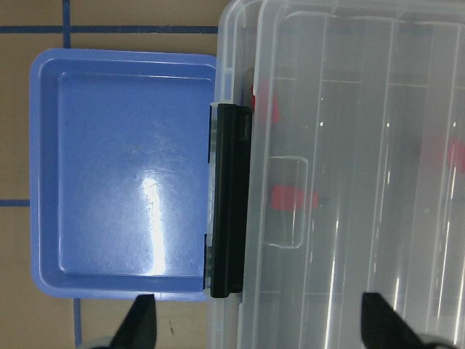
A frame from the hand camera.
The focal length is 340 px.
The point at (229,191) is 17.4 cm above the work surface.
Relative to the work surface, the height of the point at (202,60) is 2.7 cm.
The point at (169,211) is 0.0 cm above the work surface.
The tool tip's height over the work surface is 32.4 cm.
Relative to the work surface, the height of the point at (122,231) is 0.0 cm.
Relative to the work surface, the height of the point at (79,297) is 2.4 cm.
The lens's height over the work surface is 48.0 cm.
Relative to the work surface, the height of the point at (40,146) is 2.6 cm.
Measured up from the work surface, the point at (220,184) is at 17.4 cm.
